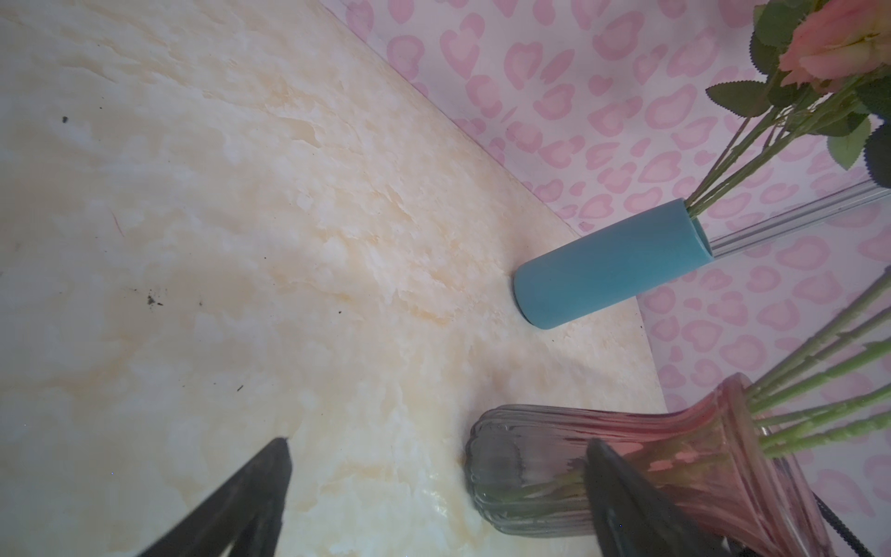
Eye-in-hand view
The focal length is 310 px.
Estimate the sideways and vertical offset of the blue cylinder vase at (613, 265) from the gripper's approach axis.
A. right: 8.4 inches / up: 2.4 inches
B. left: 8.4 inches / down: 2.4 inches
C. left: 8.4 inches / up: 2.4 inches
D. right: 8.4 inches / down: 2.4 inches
D. right: 8.4 inches / down: 2.4 inches
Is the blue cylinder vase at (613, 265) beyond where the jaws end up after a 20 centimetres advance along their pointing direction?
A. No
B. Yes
B. Yes
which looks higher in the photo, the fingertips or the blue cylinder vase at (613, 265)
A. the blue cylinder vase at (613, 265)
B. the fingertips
A. the blue cylinder vase at (613, 265)
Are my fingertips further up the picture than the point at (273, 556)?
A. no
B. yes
B. yes
